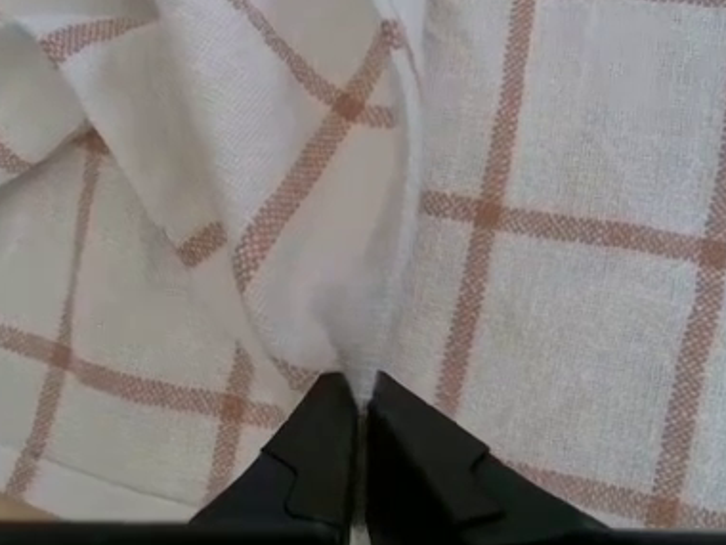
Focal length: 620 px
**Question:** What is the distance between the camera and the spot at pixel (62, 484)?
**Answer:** about 162 mm

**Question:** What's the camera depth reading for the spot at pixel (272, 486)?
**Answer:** about 64 mm

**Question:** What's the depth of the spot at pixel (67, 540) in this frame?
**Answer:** about 33 mm

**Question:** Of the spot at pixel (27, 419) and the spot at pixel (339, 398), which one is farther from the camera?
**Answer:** the spot at pixel (27, 419)

